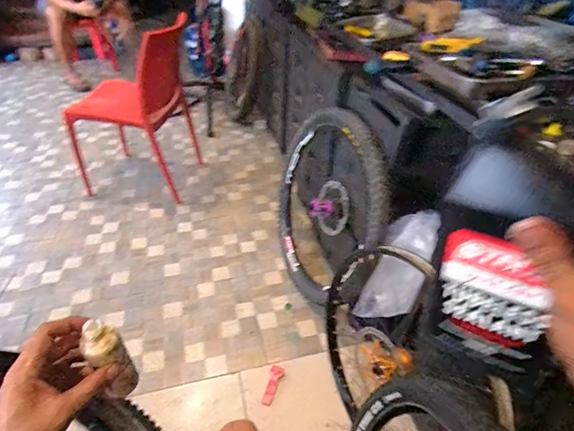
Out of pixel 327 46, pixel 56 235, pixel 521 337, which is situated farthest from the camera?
pixel 56 235

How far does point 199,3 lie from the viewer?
2307mm

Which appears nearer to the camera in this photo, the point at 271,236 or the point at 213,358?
the point at 213,358

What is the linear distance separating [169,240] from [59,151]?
1.11 metres

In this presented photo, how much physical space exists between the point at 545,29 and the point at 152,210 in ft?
5.43

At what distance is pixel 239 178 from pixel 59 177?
102.0cm

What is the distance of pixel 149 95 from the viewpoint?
61.52 inches

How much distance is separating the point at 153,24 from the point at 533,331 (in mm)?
2741

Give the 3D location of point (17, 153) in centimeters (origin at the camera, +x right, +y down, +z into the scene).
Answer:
(-161.8, -37.2, 216.7)

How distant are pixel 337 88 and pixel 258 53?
1450 mm

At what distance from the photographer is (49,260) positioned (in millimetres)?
1521

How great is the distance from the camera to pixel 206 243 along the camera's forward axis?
5.406 ft

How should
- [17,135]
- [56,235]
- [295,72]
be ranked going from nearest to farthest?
1. [56,235]
2. [295,72]
3. [17,135]

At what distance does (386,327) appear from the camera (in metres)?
1.11

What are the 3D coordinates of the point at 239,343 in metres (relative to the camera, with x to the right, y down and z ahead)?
(-0.167, 0.447, 1.262)

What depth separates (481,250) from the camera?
0.933 ft

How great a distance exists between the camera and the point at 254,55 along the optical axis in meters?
2.52

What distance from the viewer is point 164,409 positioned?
105.5 cm

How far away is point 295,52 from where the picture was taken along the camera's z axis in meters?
2.05

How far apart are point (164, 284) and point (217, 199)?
58.9 cm

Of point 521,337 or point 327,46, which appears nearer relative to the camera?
point 521,337

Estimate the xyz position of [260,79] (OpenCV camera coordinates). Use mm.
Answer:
(-189, -964, 2551)

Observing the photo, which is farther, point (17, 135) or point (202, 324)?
point (17, 135)
